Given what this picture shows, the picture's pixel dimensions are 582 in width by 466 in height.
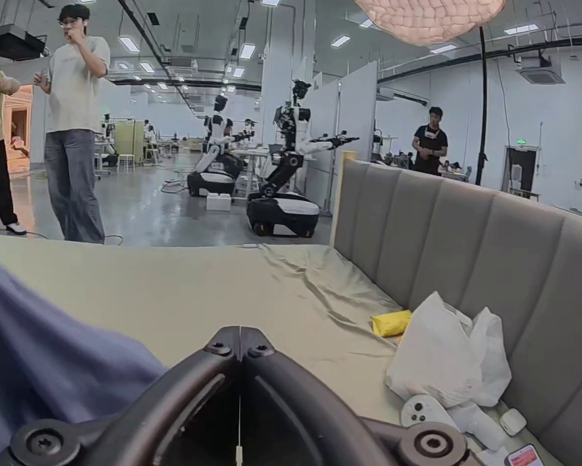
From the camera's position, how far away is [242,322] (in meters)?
0.60

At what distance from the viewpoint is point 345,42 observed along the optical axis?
5.97 metres

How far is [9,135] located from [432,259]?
8283 millimetres

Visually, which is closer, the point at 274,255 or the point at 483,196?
the point at 483,196

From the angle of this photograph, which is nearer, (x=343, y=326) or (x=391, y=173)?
(x=343, y=326)

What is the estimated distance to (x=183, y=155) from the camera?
617.7 centimetres

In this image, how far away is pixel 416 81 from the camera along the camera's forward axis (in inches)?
269.29

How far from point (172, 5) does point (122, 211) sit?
5678 mm

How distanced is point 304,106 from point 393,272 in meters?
2.28

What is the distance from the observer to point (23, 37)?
3.07 metres

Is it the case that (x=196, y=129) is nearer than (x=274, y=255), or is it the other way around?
(x=274, y=255)

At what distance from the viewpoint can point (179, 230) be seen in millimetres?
2572

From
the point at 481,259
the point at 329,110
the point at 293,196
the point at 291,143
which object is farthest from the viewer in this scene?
the point at 329,110

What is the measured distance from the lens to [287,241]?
2.60 metres

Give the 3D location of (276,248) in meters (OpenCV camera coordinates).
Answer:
(-0.052, 0.057, 1.042)

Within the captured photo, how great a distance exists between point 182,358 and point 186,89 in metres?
7.24

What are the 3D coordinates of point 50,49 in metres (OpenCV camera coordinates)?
(-5.860, -4.542, 4.112)

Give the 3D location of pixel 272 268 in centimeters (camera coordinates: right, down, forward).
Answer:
(-5.6, 11.3, 88.2)

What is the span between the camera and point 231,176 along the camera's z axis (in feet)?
13.44

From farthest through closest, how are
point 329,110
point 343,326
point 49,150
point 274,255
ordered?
1. point 329,110
2. point 49,150
3. point 274,255
4. point 343,326

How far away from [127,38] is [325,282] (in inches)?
299.72

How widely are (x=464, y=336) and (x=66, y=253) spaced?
1.09 m

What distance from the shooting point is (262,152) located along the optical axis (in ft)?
12.13
